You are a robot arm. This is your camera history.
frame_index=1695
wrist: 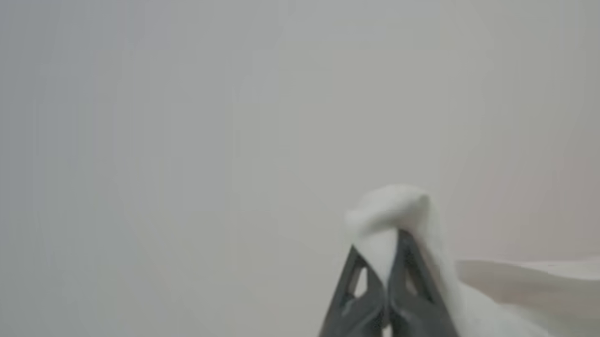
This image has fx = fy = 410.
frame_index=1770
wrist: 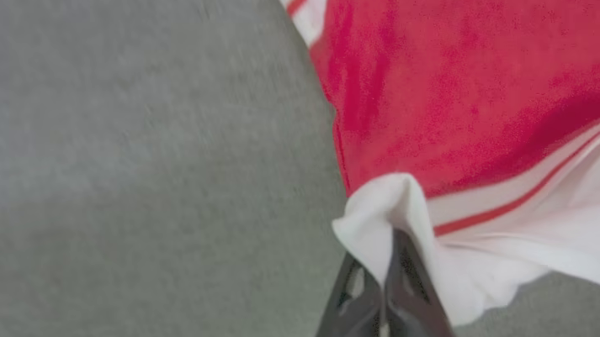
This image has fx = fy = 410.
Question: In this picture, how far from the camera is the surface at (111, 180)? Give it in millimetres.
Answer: 166 mm

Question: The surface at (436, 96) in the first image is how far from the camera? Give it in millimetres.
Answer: 359 mm

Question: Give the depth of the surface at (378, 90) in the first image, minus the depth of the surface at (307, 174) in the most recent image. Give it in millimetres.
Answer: 204 mm

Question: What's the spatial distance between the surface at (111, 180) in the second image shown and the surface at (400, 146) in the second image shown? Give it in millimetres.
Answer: 105 mm

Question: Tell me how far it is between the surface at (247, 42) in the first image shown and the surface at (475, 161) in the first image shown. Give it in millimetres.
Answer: 226 mm

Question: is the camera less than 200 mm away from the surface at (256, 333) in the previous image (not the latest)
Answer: no

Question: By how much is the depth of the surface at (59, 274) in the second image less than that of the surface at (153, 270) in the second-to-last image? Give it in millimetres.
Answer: 217 mm

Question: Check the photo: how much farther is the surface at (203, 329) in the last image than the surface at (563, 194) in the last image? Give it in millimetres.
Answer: 33 mm

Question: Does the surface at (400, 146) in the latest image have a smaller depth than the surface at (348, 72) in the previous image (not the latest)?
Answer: yes

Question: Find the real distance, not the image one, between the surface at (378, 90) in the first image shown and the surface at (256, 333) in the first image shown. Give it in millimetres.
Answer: 240 mm

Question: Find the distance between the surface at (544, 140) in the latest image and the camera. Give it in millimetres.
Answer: 136 mm

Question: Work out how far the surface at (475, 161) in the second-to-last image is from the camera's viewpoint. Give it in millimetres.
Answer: 358 mm

